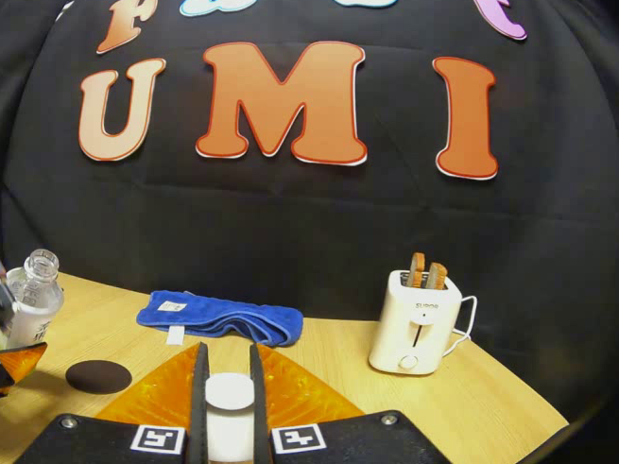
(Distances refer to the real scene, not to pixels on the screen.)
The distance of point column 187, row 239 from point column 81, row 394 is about 422 millimeters.
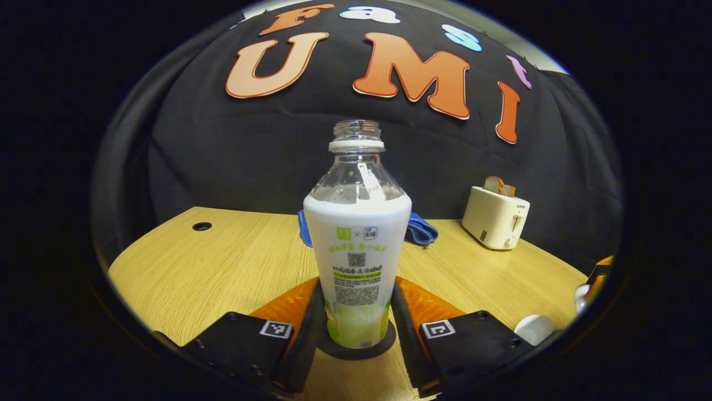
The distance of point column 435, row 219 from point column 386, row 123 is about 360 millimeters.
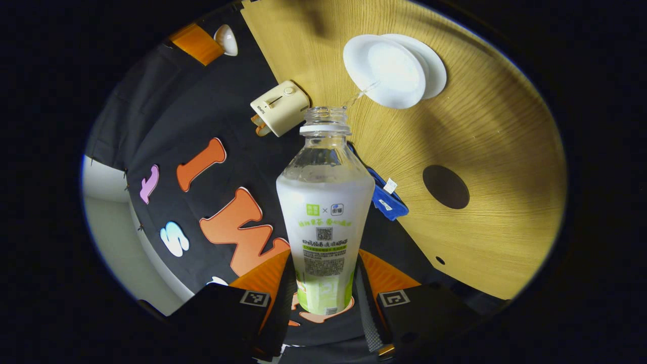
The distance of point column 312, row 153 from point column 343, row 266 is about 83 millimeters.
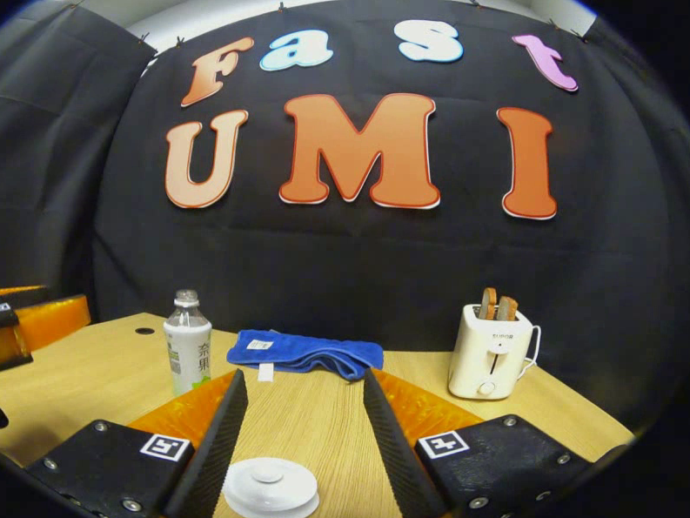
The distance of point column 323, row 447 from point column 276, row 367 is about 254 millimeters.
